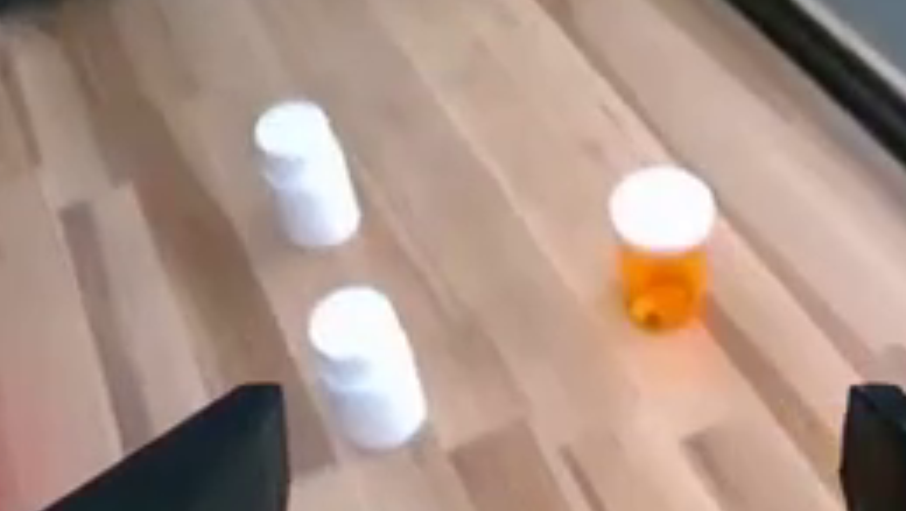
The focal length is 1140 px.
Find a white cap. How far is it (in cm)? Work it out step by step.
Location: (659, 197)
Edge pixels: (610, 210), (715, 210)
Size in pixels = 715 − 610 = 105 px
Real size ≈ 4.5 cm
Distance from the camera = focal length × real size ÷ size in pixels = 1140 × 4.5 ÷ 105 = 48.9 cm
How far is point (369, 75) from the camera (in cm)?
68.2
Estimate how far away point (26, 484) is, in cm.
51.9
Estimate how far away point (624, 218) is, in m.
0.49
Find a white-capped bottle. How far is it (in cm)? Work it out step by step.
Location: (365, 355)
Edge pixels: (320, 384), (410, 354)
Size in pixels = √((410 − 320)² + (384 − 354)²) = 95 px
Real size ≈ 3.9 cm
Distance from the camera = focal length × real size ÷ size in pixels = 1140 × 3.9 ÷ 95 = 46.8 cm
